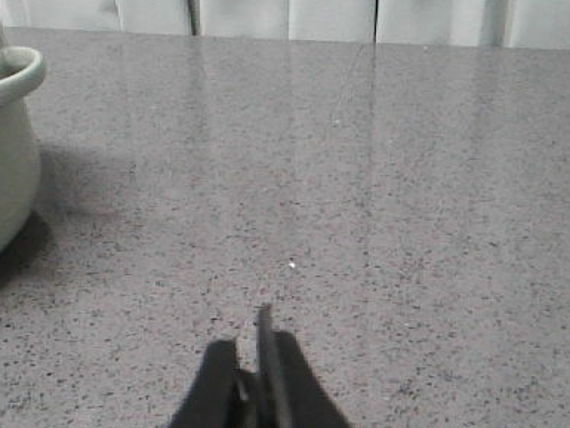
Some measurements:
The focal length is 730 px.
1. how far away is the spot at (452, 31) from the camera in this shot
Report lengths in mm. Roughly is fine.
Approximately 741 mm.
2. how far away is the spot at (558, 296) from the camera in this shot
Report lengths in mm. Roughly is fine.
Approximately 394 mm.
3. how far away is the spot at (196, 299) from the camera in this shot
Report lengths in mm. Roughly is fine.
Approximately 393 mm.
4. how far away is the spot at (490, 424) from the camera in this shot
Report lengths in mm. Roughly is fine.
Approximately 320 mm.
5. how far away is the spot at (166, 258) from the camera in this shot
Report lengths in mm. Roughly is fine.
Approximately 427 mm.
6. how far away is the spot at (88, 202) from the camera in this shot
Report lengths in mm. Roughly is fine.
Approximately 485 mm.
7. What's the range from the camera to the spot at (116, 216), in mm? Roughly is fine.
Approximately 467 mm.
